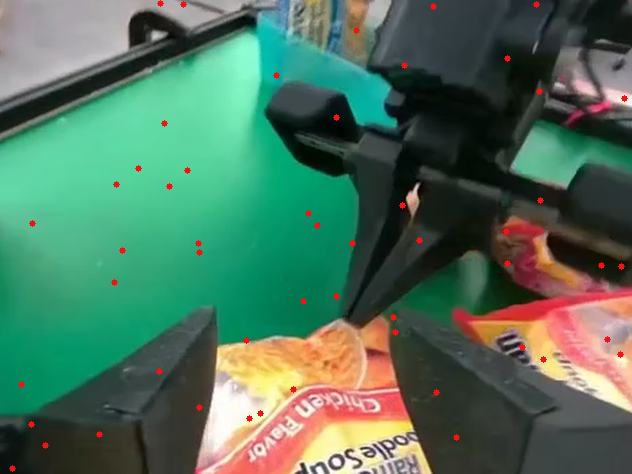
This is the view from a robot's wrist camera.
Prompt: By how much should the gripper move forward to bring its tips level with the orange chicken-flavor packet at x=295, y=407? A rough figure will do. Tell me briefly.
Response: 69 millimeters ahead.

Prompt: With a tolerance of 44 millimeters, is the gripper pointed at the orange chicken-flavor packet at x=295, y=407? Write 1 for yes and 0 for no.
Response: 0

